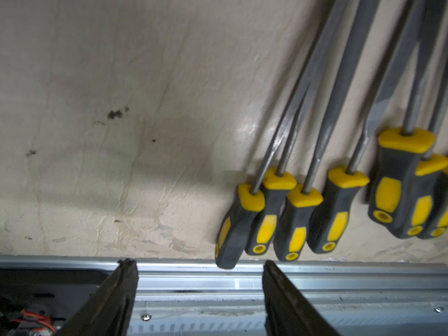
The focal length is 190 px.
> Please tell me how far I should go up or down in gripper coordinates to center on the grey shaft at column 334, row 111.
Move 7.1 cm up.
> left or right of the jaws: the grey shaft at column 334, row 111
The answer is right.
